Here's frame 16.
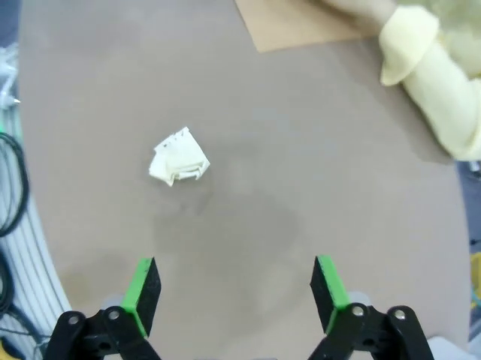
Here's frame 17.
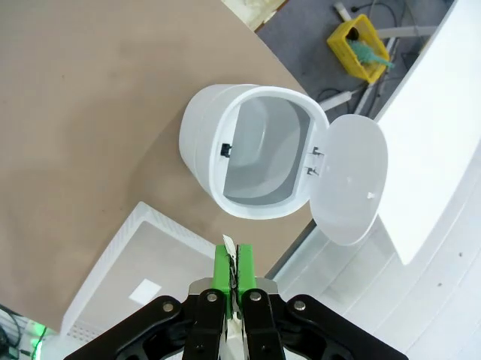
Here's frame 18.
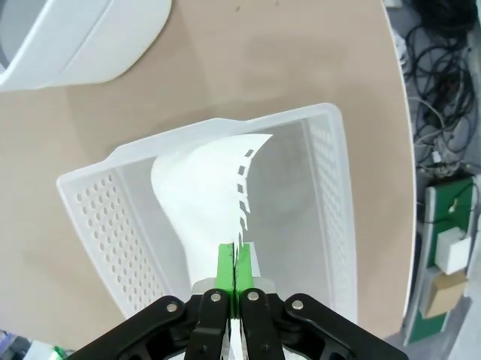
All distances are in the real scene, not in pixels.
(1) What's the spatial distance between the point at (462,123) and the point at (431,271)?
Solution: 0.693 meters
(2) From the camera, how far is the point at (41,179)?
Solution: 0.269 meters
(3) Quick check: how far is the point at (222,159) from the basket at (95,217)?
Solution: 0.135 meters
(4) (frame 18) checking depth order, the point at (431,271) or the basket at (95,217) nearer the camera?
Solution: the basket at (95,217)
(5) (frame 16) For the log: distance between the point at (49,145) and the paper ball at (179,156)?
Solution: 0.177 meters
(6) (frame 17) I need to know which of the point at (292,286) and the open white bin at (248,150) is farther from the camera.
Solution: the point at (292,286)
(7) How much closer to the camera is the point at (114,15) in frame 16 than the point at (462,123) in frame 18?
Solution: 0.619 meters
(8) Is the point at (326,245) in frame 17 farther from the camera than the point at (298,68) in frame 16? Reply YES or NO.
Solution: YES
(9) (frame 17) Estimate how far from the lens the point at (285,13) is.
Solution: 1.206 meters
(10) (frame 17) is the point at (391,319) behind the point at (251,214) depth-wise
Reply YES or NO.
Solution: YES
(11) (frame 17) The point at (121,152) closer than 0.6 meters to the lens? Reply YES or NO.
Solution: YES
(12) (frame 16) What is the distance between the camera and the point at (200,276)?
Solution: 0.299 meters
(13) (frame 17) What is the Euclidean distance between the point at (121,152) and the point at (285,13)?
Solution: 1.290 meters
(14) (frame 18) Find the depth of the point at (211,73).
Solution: 0.216 meters
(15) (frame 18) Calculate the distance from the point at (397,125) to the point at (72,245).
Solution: 0.388 meters
